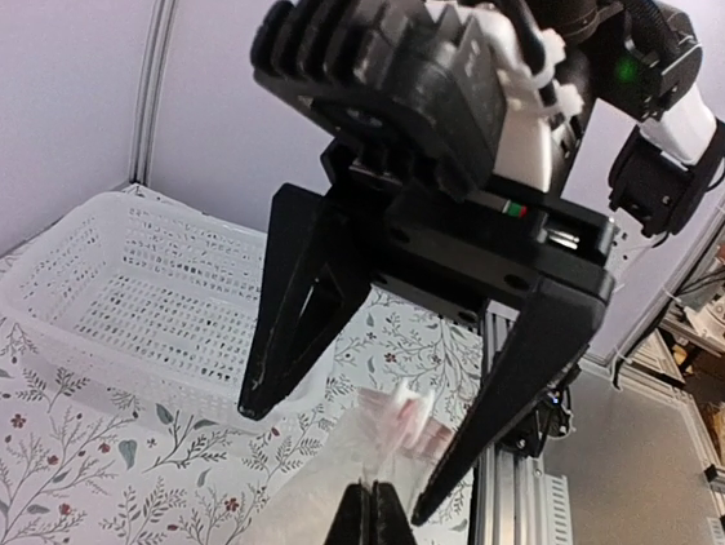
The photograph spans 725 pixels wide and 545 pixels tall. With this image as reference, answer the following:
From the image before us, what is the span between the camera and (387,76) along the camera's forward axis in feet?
0.209

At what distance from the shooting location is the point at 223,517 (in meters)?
0.352

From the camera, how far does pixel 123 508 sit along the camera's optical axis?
12.57 inches

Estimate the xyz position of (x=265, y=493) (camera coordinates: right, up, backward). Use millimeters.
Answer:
(-96, -216, -387)

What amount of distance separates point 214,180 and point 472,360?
0.559 metres

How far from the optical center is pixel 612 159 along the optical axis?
0.634 m

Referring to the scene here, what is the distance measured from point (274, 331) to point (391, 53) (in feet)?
0.324

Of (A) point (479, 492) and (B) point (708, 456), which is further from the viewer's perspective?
(B) point (708, 456)

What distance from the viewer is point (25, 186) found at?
0.513 m

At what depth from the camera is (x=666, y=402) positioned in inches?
29.51

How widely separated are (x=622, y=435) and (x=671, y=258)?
326mm

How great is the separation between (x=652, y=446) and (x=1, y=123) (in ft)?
3.694

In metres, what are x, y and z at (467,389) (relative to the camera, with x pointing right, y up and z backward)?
(0.152, -0.169, -0.610)

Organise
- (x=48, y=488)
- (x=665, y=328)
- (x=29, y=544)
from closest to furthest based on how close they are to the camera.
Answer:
(x=29, y=544) < (x=48, y=488) < (x=665, y=328)

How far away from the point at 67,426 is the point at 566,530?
58.3 centimetres

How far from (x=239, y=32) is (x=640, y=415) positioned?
992mm

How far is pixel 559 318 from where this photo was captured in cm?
10.8

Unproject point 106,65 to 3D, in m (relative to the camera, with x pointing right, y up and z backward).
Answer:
(-0.416, 0.336, -0.577)

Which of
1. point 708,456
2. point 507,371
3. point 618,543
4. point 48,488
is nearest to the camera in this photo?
point 507,371

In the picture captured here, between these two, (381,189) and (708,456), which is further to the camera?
(708,456)

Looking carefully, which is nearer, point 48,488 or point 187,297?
point 48,488

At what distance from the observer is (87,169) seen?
0.645m

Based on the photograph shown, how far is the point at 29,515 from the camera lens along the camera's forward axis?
0.270 meters
